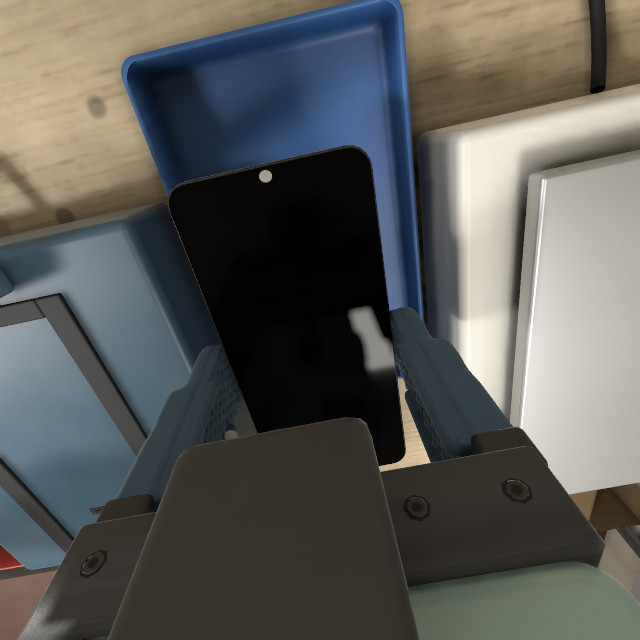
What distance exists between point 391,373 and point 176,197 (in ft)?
0.38

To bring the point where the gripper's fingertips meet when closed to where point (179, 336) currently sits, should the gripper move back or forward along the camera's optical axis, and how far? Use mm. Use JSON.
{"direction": "forward", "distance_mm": 19}

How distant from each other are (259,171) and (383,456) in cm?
15.3

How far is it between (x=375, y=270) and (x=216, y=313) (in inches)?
2.64

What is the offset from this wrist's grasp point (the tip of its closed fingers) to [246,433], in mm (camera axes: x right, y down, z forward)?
(-49, 66, 88)

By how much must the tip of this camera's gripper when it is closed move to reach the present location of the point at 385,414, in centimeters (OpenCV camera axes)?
(3.7, 3.2, 1.5)

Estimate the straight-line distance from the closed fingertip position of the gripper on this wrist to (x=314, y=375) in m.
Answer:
0.01

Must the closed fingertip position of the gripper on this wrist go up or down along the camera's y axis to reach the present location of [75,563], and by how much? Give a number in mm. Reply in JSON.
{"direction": "down", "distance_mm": 31}

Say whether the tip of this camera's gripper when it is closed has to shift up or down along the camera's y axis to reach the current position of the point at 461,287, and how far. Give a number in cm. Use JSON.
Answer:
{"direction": "up", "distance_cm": 3.1}

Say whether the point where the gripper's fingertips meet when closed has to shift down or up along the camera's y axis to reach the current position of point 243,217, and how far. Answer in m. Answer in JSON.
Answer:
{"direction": "up", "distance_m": 0.052}

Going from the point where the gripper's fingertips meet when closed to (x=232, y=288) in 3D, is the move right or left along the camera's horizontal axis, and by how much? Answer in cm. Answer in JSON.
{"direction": "left", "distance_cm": 3.1}

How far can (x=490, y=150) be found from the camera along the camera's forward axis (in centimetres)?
13.8

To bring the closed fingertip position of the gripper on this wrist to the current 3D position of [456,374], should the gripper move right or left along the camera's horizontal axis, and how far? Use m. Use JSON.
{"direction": "right", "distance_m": 0.045}

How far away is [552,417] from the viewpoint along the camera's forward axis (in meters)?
0.19

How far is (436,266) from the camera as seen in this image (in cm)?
19.4

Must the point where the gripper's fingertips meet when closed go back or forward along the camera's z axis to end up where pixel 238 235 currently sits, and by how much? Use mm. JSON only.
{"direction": "back", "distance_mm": 30}

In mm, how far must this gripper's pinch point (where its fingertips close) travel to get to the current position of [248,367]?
29

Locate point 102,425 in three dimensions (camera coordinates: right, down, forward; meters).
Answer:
(-0.126, 0.061, 0.199)

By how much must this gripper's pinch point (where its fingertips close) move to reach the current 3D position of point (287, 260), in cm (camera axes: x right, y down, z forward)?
(-0.9, -3.8, -2.5)

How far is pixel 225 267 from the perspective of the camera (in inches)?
5.24
